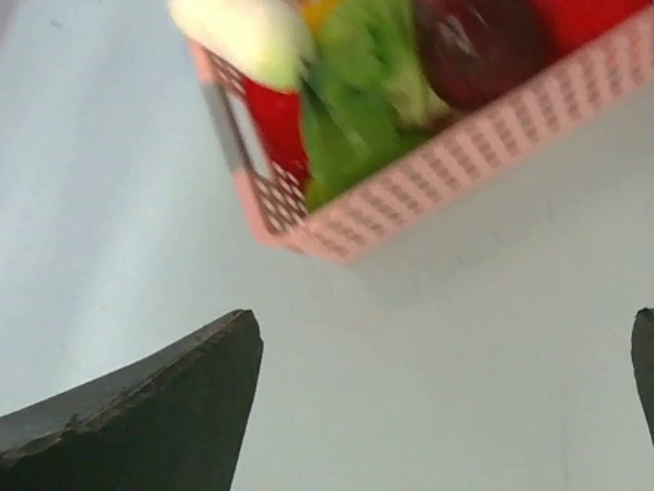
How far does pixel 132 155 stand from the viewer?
61.2cm

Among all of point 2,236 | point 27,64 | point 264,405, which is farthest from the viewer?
point 27,64

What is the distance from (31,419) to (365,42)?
0.340 metres

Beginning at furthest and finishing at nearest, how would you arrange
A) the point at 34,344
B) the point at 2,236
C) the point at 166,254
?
the point at 2,236 > the point at 34,344 > the point at 166,254

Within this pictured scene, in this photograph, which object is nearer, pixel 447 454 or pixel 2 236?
pixel 447 454

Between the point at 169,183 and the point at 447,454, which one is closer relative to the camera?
the point at 447,454

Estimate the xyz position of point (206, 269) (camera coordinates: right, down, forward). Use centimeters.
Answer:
(-9.1, 1.9, 52.9)

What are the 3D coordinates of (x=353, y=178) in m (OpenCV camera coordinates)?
(0.018, -0.042, 0.402)

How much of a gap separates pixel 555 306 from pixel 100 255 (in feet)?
1.297

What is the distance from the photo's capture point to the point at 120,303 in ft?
1.848

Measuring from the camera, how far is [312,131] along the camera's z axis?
403 mm

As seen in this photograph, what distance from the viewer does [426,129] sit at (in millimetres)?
408

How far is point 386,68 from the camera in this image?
38.6cm

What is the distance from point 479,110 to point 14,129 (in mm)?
528

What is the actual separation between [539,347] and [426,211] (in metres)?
0.120

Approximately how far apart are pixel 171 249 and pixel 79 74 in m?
0.246

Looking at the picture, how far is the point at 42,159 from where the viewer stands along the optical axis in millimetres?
671

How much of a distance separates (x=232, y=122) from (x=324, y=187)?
8.0 centimetres

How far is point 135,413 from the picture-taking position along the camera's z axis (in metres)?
0.097

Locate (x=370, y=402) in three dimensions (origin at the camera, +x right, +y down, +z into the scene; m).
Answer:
(0.030, 0.104, 0.424)

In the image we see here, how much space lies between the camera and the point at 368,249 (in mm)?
457

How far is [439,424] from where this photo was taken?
39.6 cm

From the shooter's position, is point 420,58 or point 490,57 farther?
point 420,58
